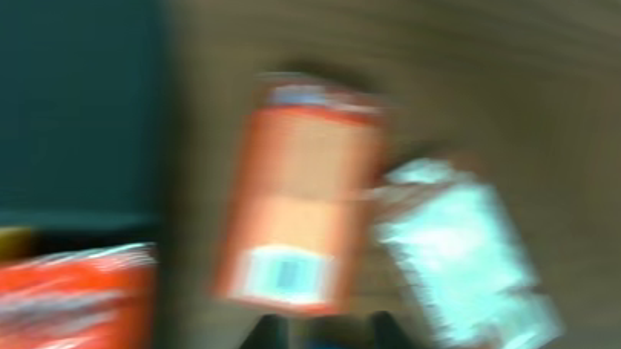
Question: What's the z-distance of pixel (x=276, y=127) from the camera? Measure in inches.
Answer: Approx. 12.2 inches.

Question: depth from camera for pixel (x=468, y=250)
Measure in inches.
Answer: Approx. 14.4 inches.

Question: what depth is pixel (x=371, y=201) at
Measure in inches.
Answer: Approx. 14.1 inches.

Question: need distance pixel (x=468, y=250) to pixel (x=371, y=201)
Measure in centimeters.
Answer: Approx. 8.2 centimeters.

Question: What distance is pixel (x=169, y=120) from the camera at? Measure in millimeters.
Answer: Approx. 341 millimeters.

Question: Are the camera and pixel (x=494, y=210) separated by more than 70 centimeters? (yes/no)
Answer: No.

